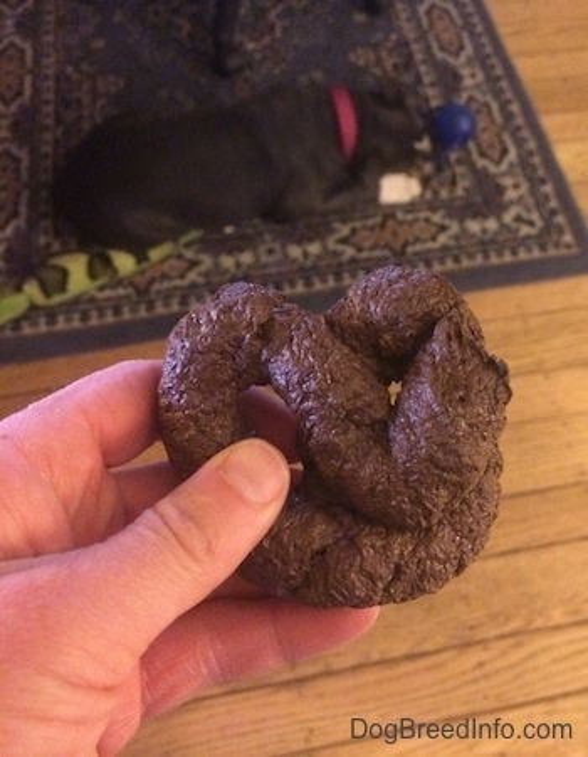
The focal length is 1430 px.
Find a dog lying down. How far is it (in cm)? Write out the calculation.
Location: (236, 165)
Edges: (57, 199), (420, 128)
Size in the image = √((420 − 57)² + (199 − 128)²) = 370 px
Real size ≈ 49.1 cm
Depth = focal length × real size ÷ size in the image = 1430 × 49.1 ÷ 370 = 189.8 cm
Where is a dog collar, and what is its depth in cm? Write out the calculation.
Location: (346, 120)
Edges: (340, 88), (351, 157)
Size in the image = √((351 − 340)² + (157 − 88)²) = 70 px
Real size ≈ 9.7 cm
Depth = focal length × real size ÷ size in the image = 1430 × 9.7 ÷ 70 = 198.2 cm
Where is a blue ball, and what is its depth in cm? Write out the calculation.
Location: (452, 127)
Edges: (439, 148), (462, 105)
Size in the image = √((462 − 439)² + (148 − 105)²) = 49 px
Real size ≈ 7.0 cm
Depth = focal length × real size ÷ size in the image = 1430 × 7.0 ÷ 49 = 204.3 cm
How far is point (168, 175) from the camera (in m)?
1.86
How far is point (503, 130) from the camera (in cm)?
206.5
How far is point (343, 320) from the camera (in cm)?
127.0
